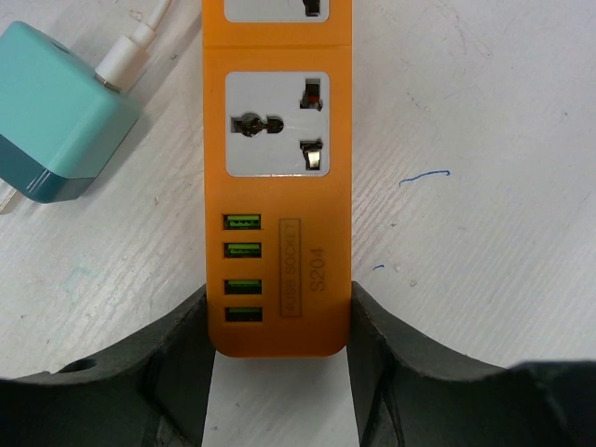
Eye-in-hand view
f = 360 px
Along the camera's viewing axis, the surface at (423,186) is 15.9 centimeters out.
The z-distance from the camera to the surface at (138,141) is 14.4 centimeters.
The surface at (304,415) is at a depth of 16.0 centimeters.
The camera is separated from the surface at (26,115) by 11.2 centimeters.
The actual distance between the surface at (161,76) and the surface at (26,115) is close to 5.0 centimeters.
Relative to the camera, the surface at (161,76) sits at a depth of 14.3 centimeters.
